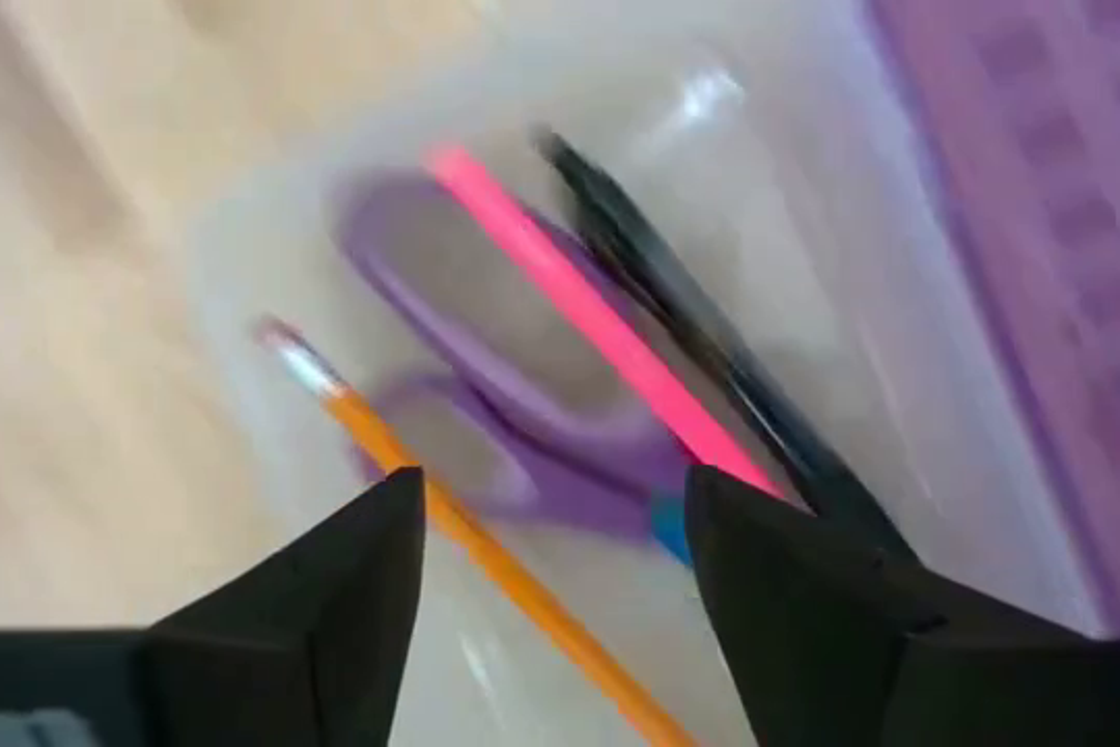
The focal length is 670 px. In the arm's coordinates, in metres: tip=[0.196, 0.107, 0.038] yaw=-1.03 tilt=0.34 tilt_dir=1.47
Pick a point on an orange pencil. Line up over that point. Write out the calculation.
Orange pencil: pixel (446, 528)
Spot straight below the gripper: (587, 433)
Offset right in the image ~ -0.035 m
Offset up in the image ~ -0.028 m
Image right, in the arm's axes = (cos(yaw), sin(yaw)) = (cos(-1.03), sin(-1.03)) = (0.515, -0.857)
Image up, in the arm's axes = (-sin(yaw), cos(yaw)) = (0.857, 0.515)
Move = offset right * image right + offset up * image up = -0.035 * (0.515, -0.857) + (-0.028) * (0.857, 0.515) = (-0.042, 0.016) m
Target = tip + move = (0.196, 0.107) + (-0.042, 0.016) = (0.154, 0.123) m
Length of the move = sqrt((-0.042)**2 + 0.016**2) = 0.045 m
Lined up before the move (within 0.02 m)? 0.045 >= 0.02, so no
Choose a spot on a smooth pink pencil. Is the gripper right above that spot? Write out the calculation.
Smooth pink pencil: pixel (600, 335)
Spot straight below the gripper: (587, 433)
Offset right in the image ~ 0.003 m
Offset up in the image ~ 0.023 m
Image right, in the arm's axes = (cos(yaw), sin(yaw)) = (cos(-1.03), sin(-1.03)) = (0.515, -0.857)
Image up, in the arm's axes = (-sin(yaw), cos(yaw)) = (0.857, 0.515)
Move = offset right * image right + offset up * image up = 0.003 * (0.515, -0.857) + 0.023 * (0.857, 0.515) = (0.021, 0.009) m
Target = tip + move = (0.196, 0.107) + (0.021, 0.009) = (0.217, 0.116) m
Length of the move = sqrt(0.021**2 + 0.009**2) = 0.023 m
Lined up (within 0.02 m)? 0.023 >= 0.02, so no
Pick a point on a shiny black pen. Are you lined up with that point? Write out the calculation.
Shiny black pen: pixel (693, 343)
Spot straight below the gripper: (587, 433)
Offset right in the image ~ 0.021 m
Offset up in the image ~ 0.020 m
Image right, in the arm's axes = (cos(yaw), sin(yaw)) = (cos(-1.03), sin(-1.03)) = (0.515, -0.857)
Image up, in the arm's axes = (-sin(yaw), cos(yaw)) = (0.857, 0.515)
Move = offset right * image right + offset up * image up = 0.021 * (0.515, -0.857) + 0.020 * (0.857, 0.515) = (0.028, -0.008) m
Target = tip + move = (0.196, 0.107) + (0.028, -0.008) = (0.224, 0.099) m
Length of the move = sqrt(0.028**2 + (-0.008)**2) = 0.029 m
Lined up (within 0.02 m)? 0.029 >= 0.02, so no
